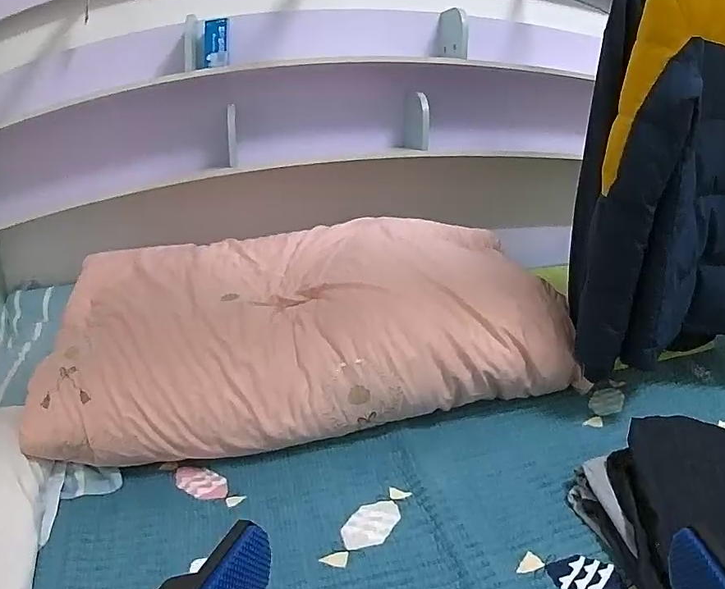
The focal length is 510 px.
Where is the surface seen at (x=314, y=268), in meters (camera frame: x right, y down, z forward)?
(-0.096, -0.053, 1.012)

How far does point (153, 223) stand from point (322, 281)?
2.039ft

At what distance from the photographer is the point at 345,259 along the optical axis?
3.254ft

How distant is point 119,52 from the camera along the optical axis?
44.73 inches

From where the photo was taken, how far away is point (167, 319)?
0.892 meters

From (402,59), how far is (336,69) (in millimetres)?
178

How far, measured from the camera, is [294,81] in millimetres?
1250

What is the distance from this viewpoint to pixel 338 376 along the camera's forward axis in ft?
2.708

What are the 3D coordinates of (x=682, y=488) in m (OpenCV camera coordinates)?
(0.432, 0.257, 0.549)

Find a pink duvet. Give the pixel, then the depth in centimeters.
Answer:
[295, 340], 85.6 centimeters

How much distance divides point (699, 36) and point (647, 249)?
1.230 feet

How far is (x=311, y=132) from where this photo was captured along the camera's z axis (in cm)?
130.7

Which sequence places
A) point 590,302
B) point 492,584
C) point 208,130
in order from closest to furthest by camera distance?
point 492,584, point 590,302, point 208,130

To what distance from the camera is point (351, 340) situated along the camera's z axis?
2.772ft

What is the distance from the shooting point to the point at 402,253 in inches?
38.63

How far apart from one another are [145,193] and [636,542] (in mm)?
1328

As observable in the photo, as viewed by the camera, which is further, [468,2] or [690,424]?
[468,2]
